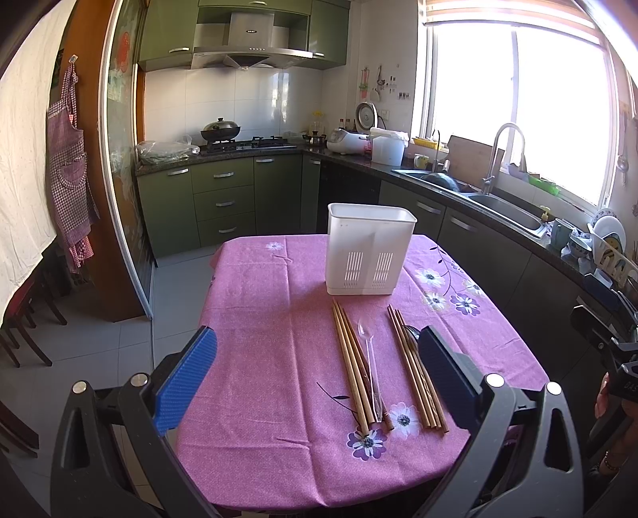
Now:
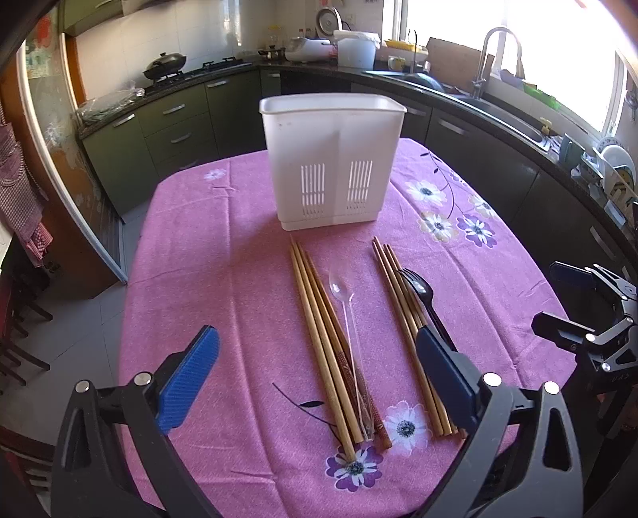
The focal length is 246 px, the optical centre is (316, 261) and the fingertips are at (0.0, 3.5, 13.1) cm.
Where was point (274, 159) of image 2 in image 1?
[333, 245]
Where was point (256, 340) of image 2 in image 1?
[307, 356]
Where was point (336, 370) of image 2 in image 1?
[359, 377]
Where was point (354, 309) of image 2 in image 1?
[373, 345]
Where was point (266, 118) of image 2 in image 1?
[333, 219]
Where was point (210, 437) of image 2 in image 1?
[265, 414]
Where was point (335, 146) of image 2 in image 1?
[371, 242]
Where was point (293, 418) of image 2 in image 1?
[328, 405]
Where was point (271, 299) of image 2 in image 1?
[319, 334]
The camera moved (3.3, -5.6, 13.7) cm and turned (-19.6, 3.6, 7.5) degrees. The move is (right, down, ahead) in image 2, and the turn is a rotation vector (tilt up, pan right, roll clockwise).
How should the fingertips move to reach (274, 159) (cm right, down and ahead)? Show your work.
Match in image 1: (333, 245)
Lens distortion: too large to triangulate
Estimated depth ≈ 22.6 cm
Right of the camera ≈ -4.2 cm
Down from the camera ≈ -10.1 cm
From the fingertips = (right, down, depth) - fingertips = (-4.2, -10.1, 22.6) - (0.0, 3.5, 13.1) = (-4.2, -13.6, 9.5) cm
Between the fingers? no
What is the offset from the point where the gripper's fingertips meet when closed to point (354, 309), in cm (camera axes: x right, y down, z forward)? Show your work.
Match in image 1: (373, 345)
Lens distortion: too large to triangulate
Estimated depth ≈ 24.3 cm
Right of the camera ≈ 3.8 cm
Down from the camera ≈ 4.9 cm
From the fingertips = (right, down, depth) - fingertips = (3.8, 4.9, 24.3) - (0.0, 3.5, 13.1) = (3.8, 1.4, 11.2) cm
Between the fingers? no
